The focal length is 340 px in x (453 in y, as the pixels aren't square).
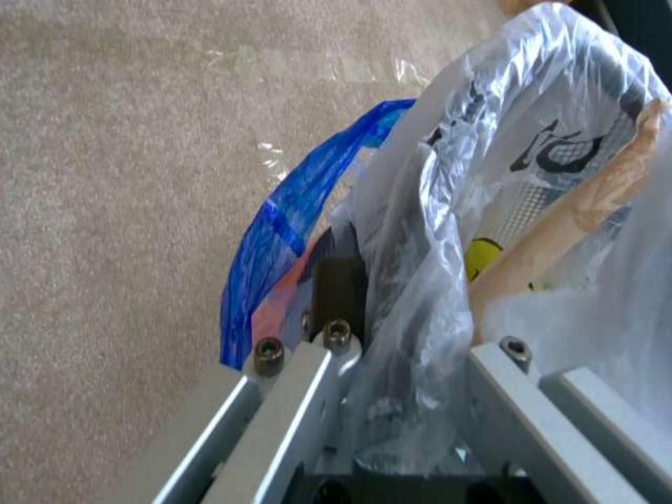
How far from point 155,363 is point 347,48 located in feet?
1.750

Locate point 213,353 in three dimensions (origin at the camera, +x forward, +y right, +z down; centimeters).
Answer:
(38.3, -13.7, 8.6)

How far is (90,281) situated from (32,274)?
4.4 cm

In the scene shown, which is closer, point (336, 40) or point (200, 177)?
point (200, 177)

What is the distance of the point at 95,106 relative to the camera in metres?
0.377

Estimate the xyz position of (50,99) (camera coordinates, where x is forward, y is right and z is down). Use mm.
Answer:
(354, -299, -119)

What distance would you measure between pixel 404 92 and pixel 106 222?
58.7 centimetres

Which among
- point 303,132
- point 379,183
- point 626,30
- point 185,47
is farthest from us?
point 626,30

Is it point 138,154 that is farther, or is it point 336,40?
point 336,40

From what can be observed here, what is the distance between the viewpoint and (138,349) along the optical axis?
0.343m

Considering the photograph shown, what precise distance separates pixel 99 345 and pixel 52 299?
0.168ft

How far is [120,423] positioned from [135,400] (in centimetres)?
1.9

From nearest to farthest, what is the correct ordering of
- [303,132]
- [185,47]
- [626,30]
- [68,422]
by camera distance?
[68,422] < [185,47] < [303,132] < [626,30]

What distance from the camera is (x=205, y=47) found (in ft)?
1.568

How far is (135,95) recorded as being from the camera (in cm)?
40.6

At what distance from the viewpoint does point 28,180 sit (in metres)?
0.326

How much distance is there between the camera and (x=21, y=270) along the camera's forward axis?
30.8cm

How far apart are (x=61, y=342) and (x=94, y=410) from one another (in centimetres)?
5.6

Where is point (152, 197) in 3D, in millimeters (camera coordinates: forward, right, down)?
(387, -209, -46)

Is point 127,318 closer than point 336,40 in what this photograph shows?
Yes

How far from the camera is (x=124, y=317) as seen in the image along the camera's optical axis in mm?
343

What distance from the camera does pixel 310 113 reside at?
562 mm

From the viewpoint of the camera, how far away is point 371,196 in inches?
5.97
